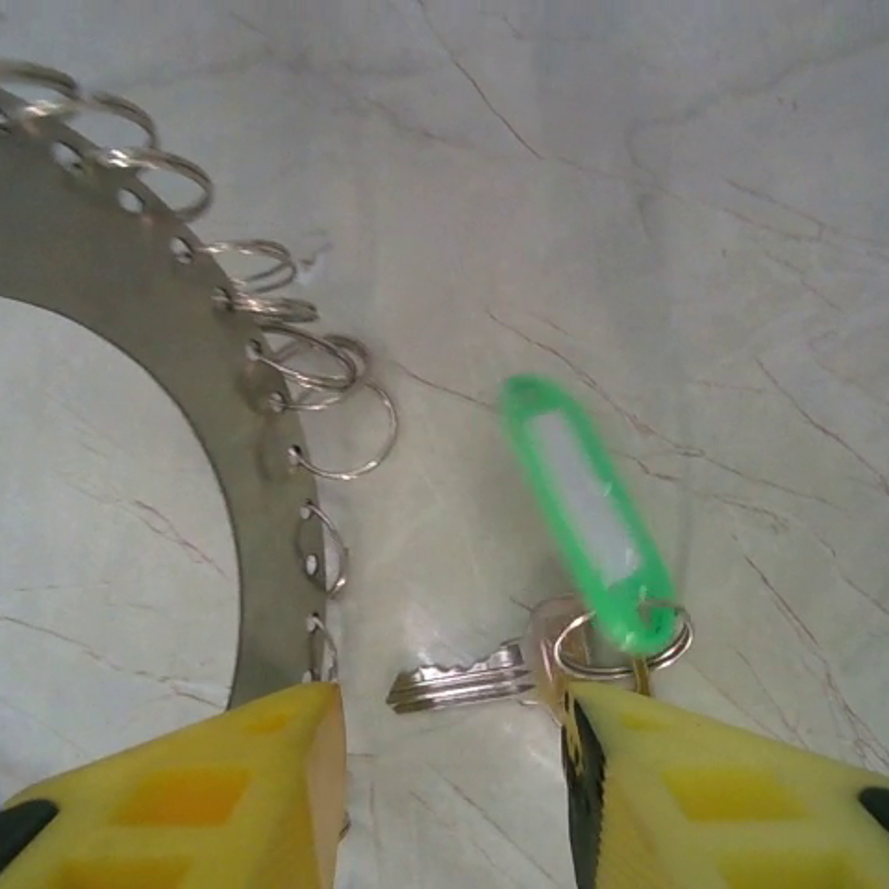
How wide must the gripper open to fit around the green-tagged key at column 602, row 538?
0.6 in.
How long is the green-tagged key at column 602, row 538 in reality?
2.2 in.
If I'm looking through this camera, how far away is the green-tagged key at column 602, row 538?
4.8 in.
